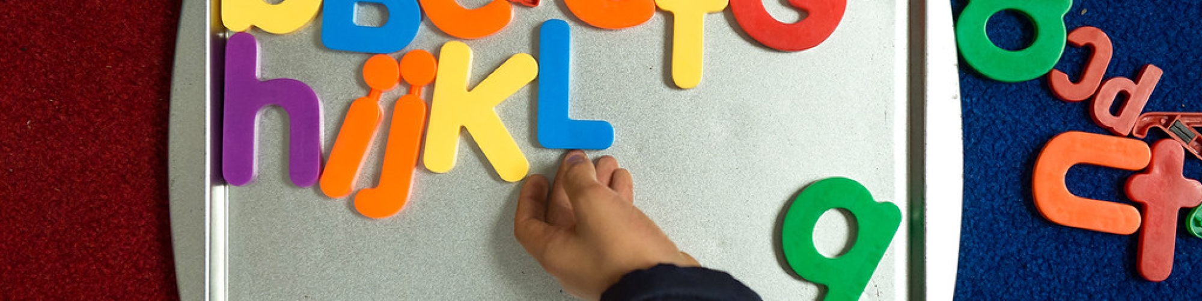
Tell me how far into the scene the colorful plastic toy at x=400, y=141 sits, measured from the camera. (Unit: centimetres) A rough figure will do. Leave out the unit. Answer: 35
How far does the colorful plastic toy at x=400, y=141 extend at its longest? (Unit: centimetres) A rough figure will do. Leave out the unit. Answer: 7
